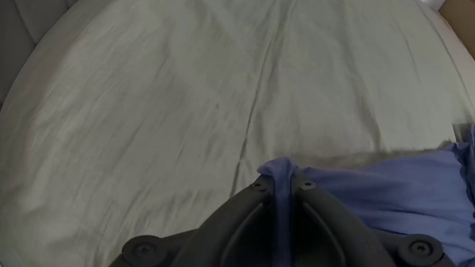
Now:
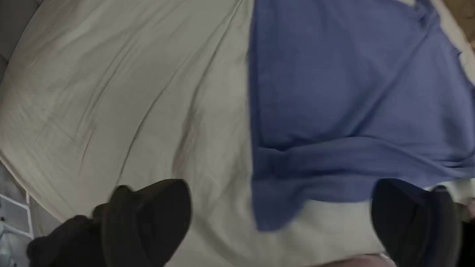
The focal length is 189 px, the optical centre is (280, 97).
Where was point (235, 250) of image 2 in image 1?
out of view
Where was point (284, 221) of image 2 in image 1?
out of view
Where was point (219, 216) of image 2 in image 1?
out of view
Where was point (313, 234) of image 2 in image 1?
out of view
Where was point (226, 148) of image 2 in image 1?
out of view
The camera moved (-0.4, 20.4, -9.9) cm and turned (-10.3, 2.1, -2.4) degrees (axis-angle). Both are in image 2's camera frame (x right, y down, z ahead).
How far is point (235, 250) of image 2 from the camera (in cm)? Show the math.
In image 1: out of view, so can't triangulate
Estimated depth ≈ 13.7 cm
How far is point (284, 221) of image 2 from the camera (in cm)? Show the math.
In image 1: out of view, so can't triangulate
Estimated depth ≈ 16.0 cm
